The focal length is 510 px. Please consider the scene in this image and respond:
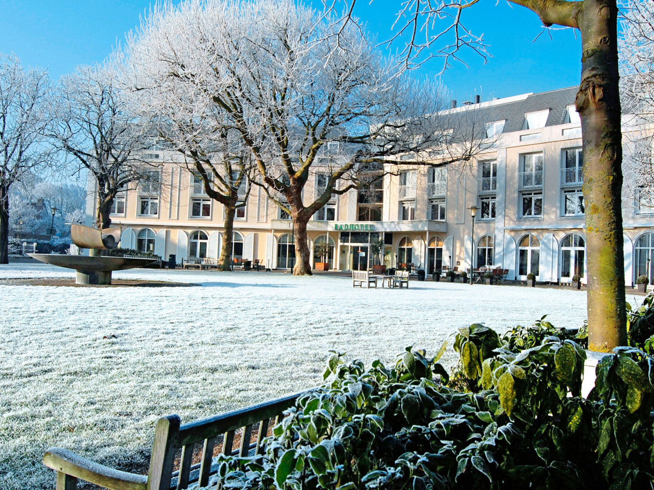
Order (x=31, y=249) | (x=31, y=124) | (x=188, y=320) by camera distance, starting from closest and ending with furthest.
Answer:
(x=188, y=320)
(x=31, y=124)
(x=31, y=249)

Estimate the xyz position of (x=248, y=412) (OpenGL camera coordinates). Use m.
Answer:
(-0.28, -0.59, -1.79)

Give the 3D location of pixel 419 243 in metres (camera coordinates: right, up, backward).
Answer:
(7.39, 0.13, -40.21)

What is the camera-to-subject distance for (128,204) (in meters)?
45.2

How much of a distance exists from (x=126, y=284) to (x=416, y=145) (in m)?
14.9

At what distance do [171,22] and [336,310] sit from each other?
1823 cm

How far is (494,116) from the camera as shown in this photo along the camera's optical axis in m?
38.7

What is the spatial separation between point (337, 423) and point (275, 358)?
14.0ft

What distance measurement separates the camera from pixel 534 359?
61.0 inches

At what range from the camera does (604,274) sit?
279 centimetres

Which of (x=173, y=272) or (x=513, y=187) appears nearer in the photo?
(x=173, y=272)

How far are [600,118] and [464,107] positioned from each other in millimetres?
41195

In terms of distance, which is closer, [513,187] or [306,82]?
[306,82]

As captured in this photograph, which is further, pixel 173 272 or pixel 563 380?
pixel 173 272

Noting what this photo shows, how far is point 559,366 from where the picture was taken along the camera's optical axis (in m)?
1.48

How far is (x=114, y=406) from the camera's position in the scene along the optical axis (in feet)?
12.6

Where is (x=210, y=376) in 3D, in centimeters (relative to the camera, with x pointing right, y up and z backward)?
(-109, -123, -477)

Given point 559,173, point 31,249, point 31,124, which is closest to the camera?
point 31,124

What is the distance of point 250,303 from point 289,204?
1446 centimetres

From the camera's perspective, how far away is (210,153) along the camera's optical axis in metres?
24.4

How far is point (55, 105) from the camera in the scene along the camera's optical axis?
2789 centimetres

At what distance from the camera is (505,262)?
112 ft

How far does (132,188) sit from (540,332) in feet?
116
